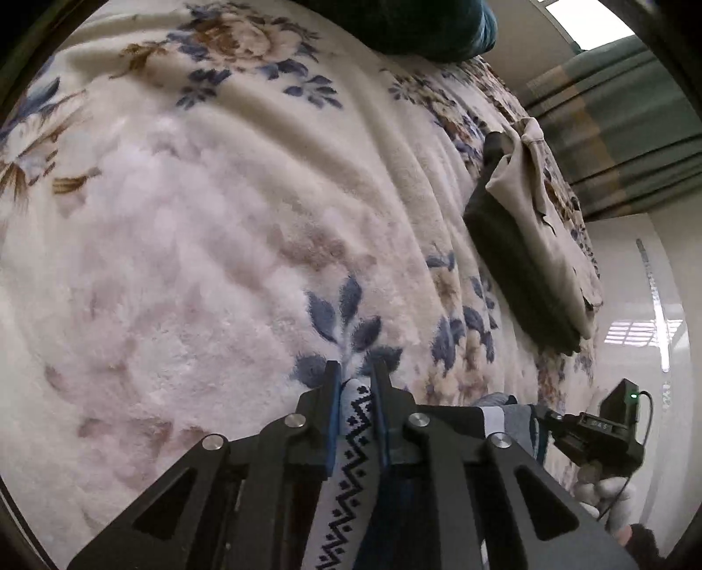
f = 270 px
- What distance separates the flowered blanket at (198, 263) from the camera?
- 0.116 m
